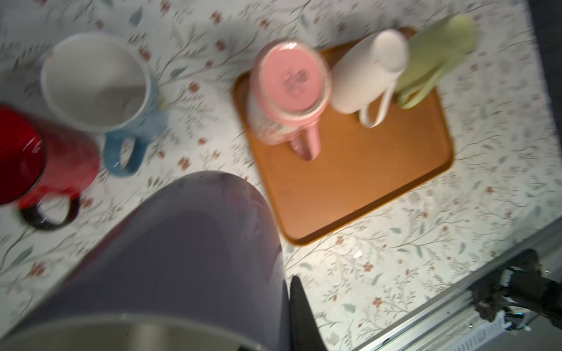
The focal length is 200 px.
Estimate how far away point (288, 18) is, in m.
0.33
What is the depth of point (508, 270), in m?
0.42
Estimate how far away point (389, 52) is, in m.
0.25
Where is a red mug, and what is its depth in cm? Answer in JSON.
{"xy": [49, 157], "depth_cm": 18.2}
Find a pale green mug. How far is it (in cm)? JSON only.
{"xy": [443, 44], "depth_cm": 27.3}
